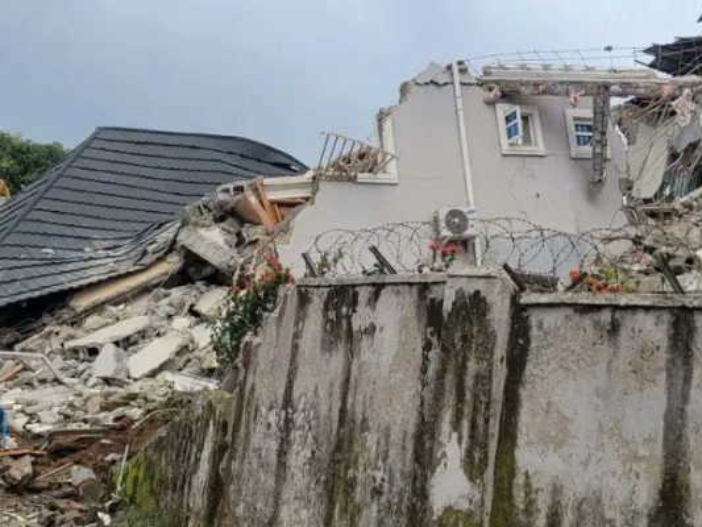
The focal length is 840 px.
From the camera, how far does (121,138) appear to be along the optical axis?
57.1 feet

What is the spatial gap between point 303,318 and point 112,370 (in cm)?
572

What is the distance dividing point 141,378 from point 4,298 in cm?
296

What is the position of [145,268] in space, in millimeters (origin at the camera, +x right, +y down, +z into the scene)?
(-3107, 70, 12728)

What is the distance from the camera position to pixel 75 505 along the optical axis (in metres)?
6.80

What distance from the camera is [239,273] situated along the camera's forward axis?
466 inches

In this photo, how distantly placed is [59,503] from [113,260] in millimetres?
6805

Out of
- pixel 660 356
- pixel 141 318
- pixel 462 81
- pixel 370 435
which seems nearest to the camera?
pixel 660 356

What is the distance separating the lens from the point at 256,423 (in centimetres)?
542

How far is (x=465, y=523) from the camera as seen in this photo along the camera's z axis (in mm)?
3890

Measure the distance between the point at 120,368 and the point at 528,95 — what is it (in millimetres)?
8812

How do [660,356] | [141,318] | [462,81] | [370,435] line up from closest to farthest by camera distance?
[660,356]
[370,435]
[141,318]
[462,81]

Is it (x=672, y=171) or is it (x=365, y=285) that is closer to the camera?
(x=365, y=285)

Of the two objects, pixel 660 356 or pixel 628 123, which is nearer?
pixel 660 356

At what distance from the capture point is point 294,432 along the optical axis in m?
5.07

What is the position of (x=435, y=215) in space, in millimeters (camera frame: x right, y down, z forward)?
(1459, -832, 14520)

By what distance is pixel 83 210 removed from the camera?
48.8 ft

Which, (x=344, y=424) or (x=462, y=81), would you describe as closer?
(x=344, y=424)

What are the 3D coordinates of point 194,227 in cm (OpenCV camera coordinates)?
(-240, -56, 1290)

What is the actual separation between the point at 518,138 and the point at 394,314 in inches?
445

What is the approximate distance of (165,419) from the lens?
8.13 m

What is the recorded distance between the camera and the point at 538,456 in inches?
146

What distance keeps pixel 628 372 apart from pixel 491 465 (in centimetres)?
80
